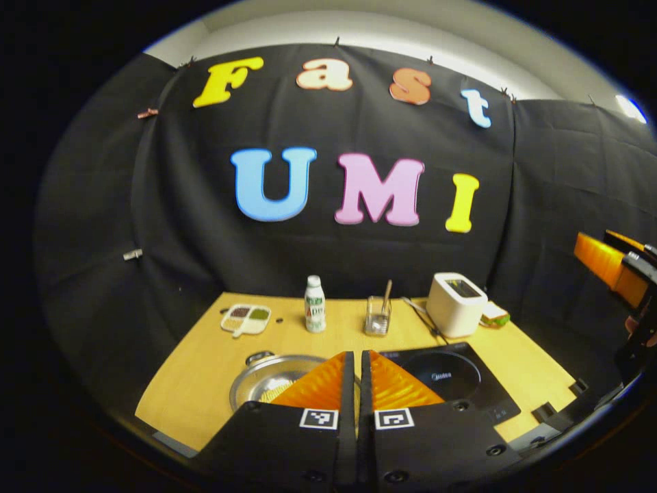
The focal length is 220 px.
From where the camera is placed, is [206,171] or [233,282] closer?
[206,171]

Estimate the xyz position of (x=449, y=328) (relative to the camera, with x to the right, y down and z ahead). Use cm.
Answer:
(36.9, 29.0, 55.8)

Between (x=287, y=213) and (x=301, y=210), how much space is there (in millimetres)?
49

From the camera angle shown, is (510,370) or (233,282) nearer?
(510,370)

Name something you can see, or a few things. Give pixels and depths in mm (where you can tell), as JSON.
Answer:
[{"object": "white toaster", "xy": [457, 313], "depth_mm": 537}, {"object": "sandwich", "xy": [495, 313], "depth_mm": 563}, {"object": "small bottle", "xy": [314, 313], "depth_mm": 644}, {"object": "wire holder", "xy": [378, 318]}, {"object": "black induction cooktop", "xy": [444, 374]}, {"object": "small lug", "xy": [259, 356]}]

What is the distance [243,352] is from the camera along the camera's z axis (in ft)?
1.750

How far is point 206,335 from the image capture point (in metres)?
0.580

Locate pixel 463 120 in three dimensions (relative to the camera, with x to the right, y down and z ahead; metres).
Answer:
(0.533, -0.603, 0.631)

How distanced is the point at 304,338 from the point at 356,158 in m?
0.695

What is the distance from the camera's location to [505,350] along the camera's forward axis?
435mm

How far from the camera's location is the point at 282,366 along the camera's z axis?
0.432 m

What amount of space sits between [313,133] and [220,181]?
14.93 inches

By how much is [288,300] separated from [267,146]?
0.682m

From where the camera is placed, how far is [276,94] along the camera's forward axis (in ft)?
1.963

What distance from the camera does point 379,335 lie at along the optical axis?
0.627 meters

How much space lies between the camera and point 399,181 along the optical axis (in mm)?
724

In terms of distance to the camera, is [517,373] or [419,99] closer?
[517,373]

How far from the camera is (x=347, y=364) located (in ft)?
0.363
